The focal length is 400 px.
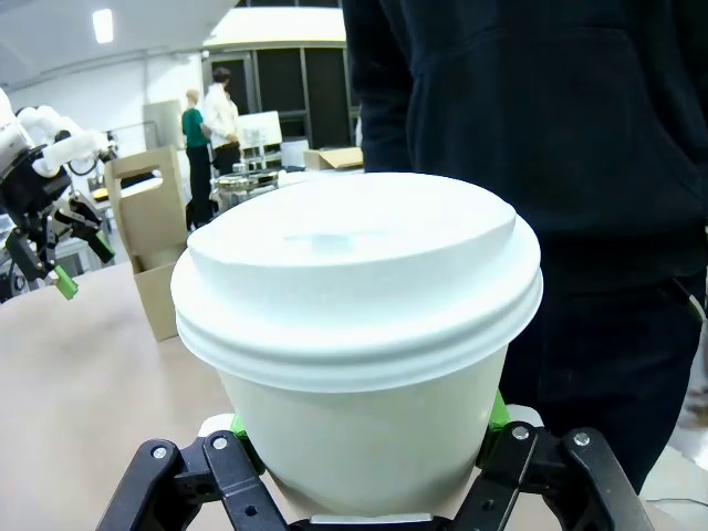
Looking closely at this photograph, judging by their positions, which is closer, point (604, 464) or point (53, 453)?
point (604, 464)

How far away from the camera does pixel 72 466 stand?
256 millimetres

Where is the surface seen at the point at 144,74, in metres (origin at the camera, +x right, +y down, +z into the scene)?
(-3.071, -2.913, 4.840)

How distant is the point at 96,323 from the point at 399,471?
0.583 meters

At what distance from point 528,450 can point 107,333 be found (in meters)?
0.550

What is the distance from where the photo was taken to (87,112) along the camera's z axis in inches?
179.67

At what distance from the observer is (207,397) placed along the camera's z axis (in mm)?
353

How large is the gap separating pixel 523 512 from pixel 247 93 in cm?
615.7

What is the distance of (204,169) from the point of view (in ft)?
14.257

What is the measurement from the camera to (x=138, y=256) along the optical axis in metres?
0.510

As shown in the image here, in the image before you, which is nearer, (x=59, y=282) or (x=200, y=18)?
(x=59, y=282)

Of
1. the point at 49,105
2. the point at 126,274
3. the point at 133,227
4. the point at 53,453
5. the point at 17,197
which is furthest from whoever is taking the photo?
the point at 49,105

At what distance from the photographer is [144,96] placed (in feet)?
16.258

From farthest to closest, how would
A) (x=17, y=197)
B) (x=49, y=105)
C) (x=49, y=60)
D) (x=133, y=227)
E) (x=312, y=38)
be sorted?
(x=312, y=38) > (x=49, y=105) > (x=49, y=60) > (x=133, y=227) > (x=17, y=197)

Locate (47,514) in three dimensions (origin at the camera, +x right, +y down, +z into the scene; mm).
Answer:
(-238, 187, 202)

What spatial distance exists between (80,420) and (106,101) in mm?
6066

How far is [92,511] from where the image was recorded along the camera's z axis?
21.6cm

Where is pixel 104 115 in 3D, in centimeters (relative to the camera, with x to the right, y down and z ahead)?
(-359.7, -227.9, 471.4)

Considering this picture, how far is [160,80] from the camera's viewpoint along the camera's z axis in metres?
5.003

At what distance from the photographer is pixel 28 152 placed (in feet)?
1.093

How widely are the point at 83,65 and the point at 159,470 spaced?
646.3cm

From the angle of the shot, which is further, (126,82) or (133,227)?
(126,82)

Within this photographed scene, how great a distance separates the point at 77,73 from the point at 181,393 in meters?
6.225
